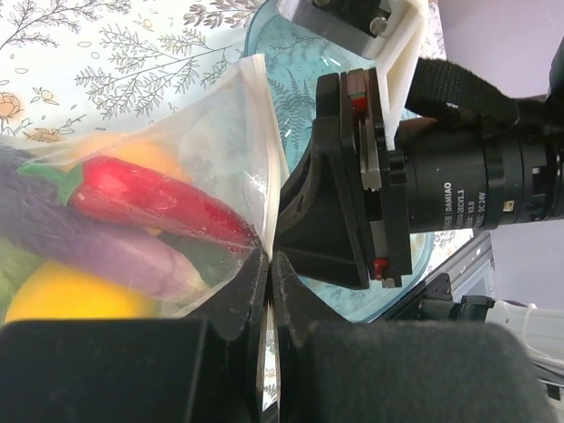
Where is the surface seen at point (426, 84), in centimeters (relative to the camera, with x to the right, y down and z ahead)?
(5.8, -5.1, 14.4)

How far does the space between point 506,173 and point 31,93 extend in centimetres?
33.1

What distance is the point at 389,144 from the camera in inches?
5.57

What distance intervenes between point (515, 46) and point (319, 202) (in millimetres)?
681

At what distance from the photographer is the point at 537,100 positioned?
0.15 meters

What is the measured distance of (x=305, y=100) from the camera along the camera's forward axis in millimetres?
460

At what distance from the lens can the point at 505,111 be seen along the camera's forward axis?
148mm

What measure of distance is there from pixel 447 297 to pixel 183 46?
2.017 ft

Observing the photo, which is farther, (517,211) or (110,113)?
(110,113)

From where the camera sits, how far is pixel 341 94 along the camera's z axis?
0.16 m

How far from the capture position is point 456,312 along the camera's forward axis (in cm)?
57.1

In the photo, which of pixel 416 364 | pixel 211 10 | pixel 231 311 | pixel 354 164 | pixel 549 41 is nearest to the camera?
pixel 416 364

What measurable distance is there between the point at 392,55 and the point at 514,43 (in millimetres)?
683

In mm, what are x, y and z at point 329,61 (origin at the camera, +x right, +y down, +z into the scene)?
(64, -203, 485)

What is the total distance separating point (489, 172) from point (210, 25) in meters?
0.33

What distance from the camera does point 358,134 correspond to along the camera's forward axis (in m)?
0.15

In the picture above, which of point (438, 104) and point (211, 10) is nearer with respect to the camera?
point (438, 104)

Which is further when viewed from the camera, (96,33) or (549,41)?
(549,41)

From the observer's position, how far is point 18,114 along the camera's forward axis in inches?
10.78

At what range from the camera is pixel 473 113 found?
15.2 centimetres

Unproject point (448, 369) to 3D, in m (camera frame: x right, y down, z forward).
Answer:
(0.015, 0.014, 0.031)

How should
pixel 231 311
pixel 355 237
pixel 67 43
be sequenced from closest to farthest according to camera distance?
pixel 231 311
pixel 355 237
pixel 67 43

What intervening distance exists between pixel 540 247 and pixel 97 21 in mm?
837
